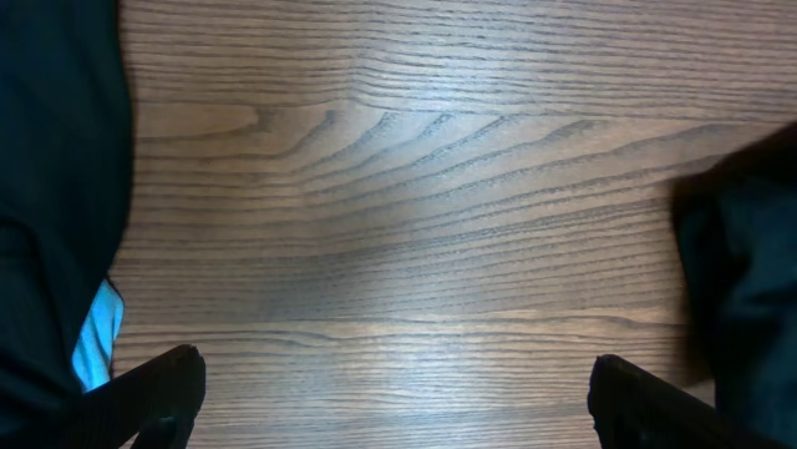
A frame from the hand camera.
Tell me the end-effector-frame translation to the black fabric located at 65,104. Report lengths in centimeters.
15 to the left, then 4 up, then 12 forward
